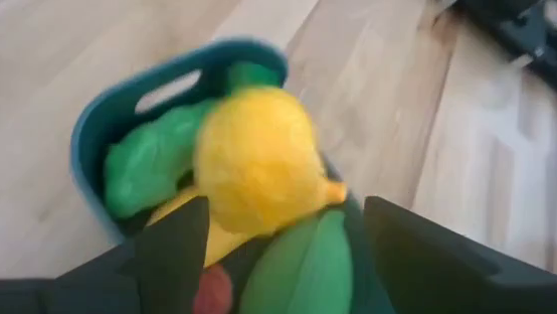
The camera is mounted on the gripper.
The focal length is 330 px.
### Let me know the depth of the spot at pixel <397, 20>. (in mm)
Approximately 306 millimetres

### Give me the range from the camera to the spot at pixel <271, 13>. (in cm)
Approximately 24.2 centimetres

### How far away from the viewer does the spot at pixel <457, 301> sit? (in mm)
Approximately 67 millimetres

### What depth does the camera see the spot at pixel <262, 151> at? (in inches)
Approximately 4.4 inches

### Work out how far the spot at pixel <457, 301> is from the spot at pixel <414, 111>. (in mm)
Approximately 231 millimetres

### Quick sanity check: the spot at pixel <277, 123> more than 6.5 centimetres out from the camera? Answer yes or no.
Yes

